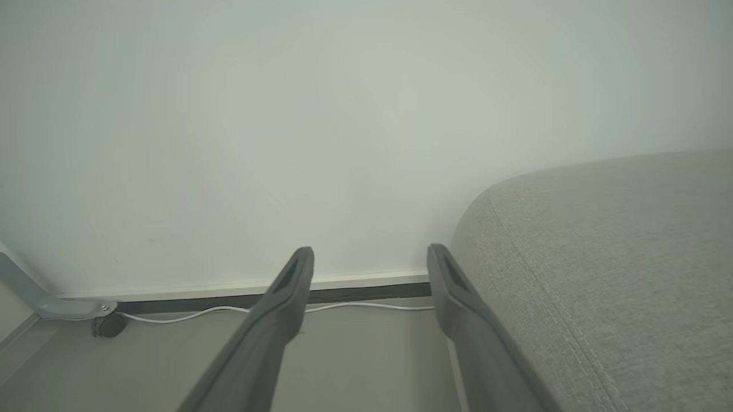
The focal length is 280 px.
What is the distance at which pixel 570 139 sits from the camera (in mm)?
433

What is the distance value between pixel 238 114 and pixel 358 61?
0.198 meters

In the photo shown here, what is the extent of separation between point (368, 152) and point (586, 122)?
0.335 meters

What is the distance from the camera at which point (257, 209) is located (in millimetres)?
530

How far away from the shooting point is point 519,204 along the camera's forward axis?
0.270 metres

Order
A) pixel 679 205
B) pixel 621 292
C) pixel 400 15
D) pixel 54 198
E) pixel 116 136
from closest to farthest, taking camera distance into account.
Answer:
pixel 621 292, pixel 679 205, pixel 400 15, pixel 116 136, pixel 54 198

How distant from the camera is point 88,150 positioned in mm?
473

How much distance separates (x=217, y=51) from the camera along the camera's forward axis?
0.384 meters

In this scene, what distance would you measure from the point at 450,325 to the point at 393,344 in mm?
507

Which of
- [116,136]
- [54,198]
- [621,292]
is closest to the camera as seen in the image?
[621,292]

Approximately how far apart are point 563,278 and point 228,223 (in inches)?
21.32

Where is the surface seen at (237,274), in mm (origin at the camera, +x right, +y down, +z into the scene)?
(-283, 109, 633)

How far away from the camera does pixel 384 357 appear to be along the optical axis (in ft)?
1.730

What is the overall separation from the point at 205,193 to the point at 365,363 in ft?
1.411

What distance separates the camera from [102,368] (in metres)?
0.583

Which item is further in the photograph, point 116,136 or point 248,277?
point 248,277

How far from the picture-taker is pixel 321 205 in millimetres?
521

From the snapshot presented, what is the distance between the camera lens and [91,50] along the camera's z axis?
1.266 ft

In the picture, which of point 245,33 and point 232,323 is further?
point 232,323

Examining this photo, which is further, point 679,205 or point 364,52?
point 364,52

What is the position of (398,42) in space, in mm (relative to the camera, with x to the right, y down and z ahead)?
(45, -243, 371)

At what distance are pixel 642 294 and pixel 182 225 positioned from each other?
659mm

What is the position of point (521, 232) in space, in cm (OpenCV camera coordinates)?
(13.6, 0.6, 24.1)
